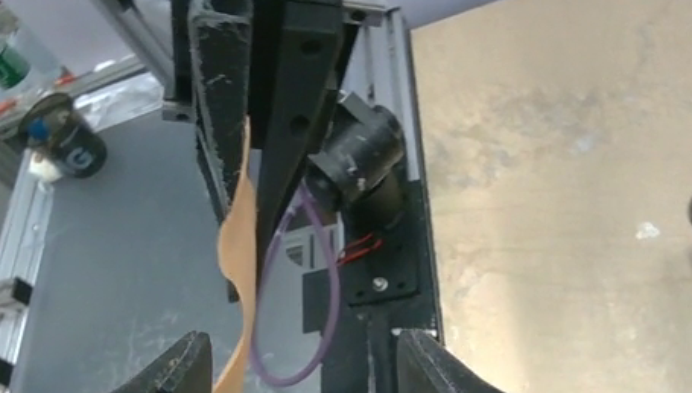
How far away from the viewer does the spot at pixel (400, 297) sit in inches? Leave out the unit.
23.8

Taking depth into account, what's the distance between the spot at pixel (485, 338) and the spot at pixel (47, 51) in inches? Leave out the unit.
35.4

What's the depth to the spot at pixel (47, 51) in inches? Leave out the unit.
43.5

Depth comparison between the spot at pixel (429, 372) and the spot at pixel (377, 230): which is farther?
spot at pixel (377, 230)

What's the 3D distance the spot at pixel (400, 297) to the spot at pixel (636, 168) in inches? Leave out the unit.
9.3

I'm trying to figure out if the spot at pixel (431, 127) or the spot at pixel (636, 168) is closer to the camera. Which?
spot at pixel (636, 168)

